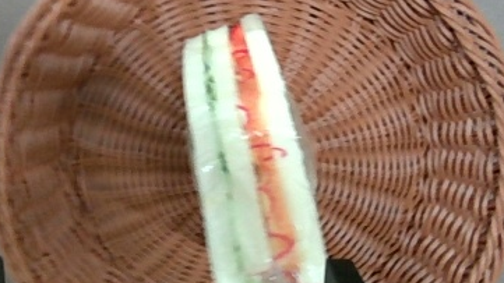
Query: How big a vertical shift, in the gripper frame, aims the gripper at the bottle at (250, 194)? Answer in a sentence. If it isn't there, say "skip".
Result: skip
Query: how to center the jaws on the sandwich at (252, 159)? left or right, up or down, how much
Answer in a sentence. If it isn't there, say "skip".
Result: Aligning the claw with the sandwich at (252, 159) in the end effector's frame takes 3.2 cm to the right and 0.8 cm up.
Query: Can you confirm the basket at (108, 18) lies to the right of the end effector? If it isn't there, say "skip".
Result: No.
